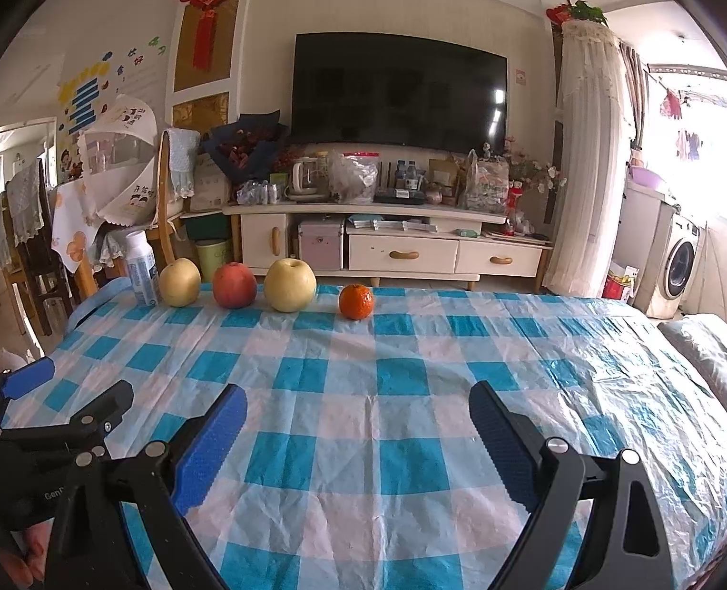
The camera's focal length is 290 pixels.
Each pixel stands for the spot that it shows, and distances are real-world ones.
The spot at [235, 99] and the spot at [292, 457] are 1.81 meters apart.
From the lens, the spot at [235, 99] is about 1.30 meters away.
Measured from the camera, the spot at [366, 410] is 0.27 meters away.
